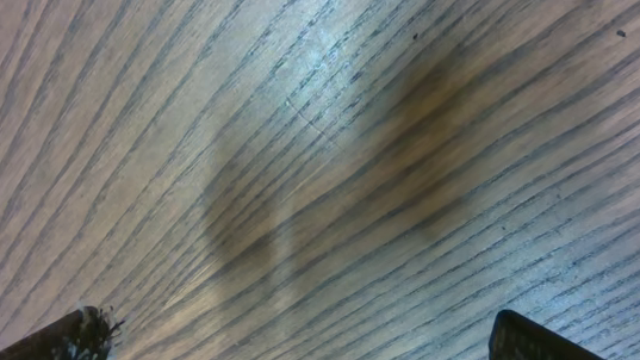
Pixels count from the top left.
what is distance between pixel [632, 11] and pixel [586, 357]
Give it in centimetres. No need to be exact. approx. 9 cm
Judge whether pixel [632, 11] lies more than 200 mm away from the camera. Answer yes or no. no
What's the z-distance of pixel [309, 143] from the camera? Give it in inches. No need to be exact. approx. 5 in
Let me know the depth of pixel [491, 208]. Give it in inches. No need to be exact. approx. 5 in
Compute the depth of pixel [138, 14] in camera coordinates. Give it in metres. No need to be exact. approx. 0.12 m
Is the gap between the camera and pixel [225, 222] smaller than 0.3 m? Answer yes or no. yes
